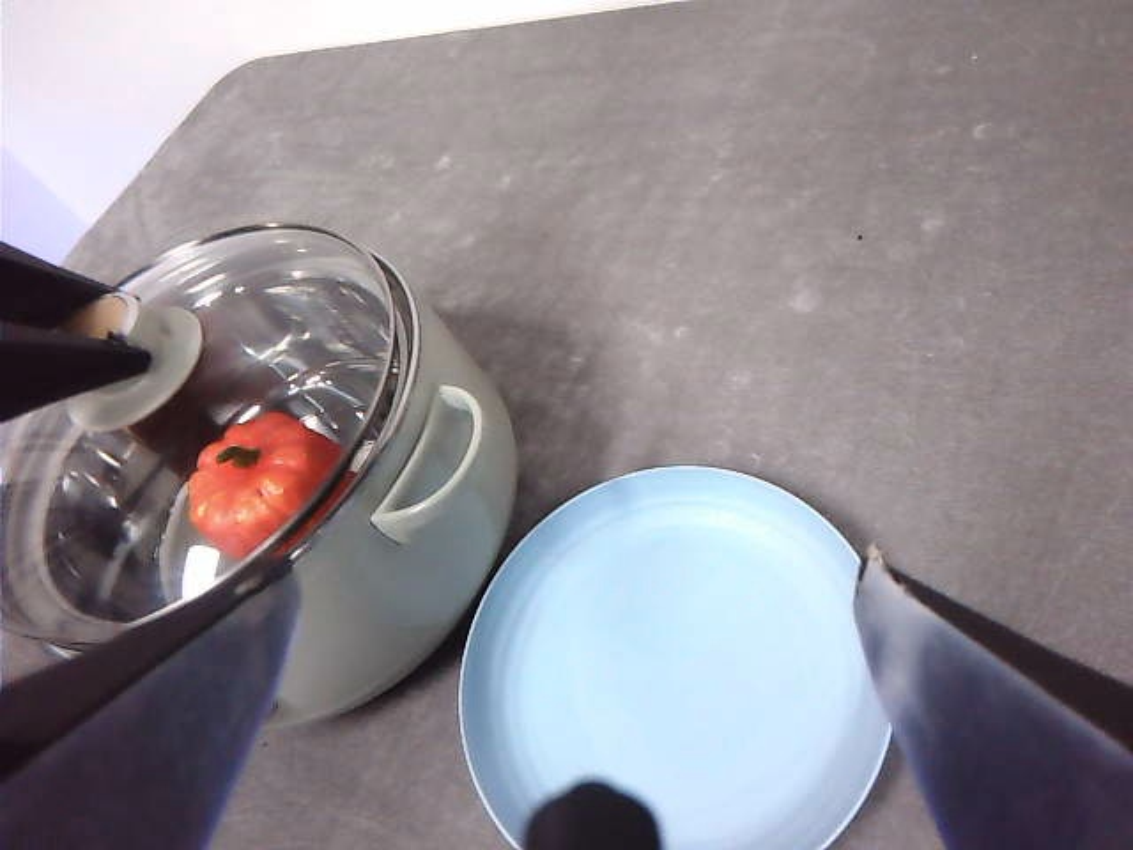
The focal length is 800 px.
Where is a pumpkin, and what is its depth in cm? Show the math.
Position in the image: (264, 482)
Edges: (202, 536), (304, 423)
Size in pixels = √((304 - 202)² + (536 - 423)²) = 152 px
Physical size ≈ 7.4 cm
Depth = focal length × physical size / size in pixels = 800 × 7.4 / 152 = 38.9 cm
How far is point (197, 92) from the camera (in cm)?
103.3
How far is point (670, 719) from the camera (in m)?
0.37
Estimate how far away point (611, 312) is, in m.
0.53
